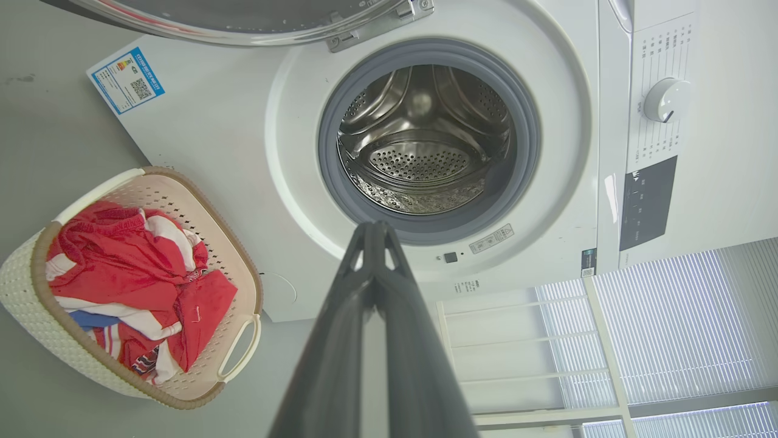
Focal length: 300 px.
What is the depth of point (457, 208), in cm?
54.8
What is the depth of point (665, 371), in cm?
144.4
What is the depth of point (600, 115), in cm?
39.4
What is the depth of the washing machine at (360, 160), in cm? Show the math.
Physical span: about 86.3 cm
Endpoints: (149, 160), (677, 160)
Span in pixels = 677 - 149 = 528 px
Depth = focal length * physical span / span in pixels = 300 * 86.3 / 528 = 49.0 cm
